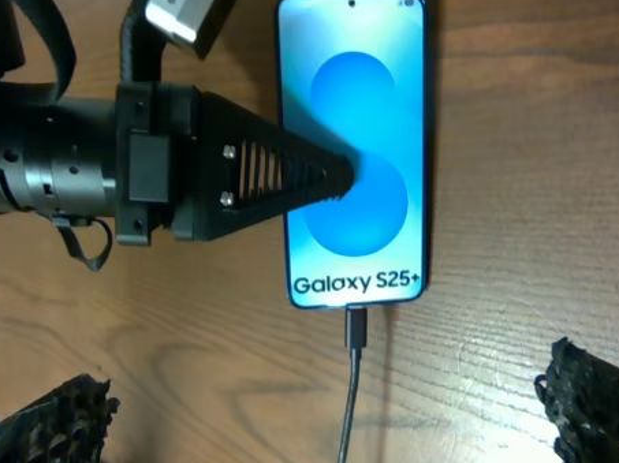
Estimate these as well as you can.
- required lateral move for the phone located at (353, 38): right
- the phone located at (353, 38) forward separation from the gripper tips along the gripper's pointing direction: 0.170 meters
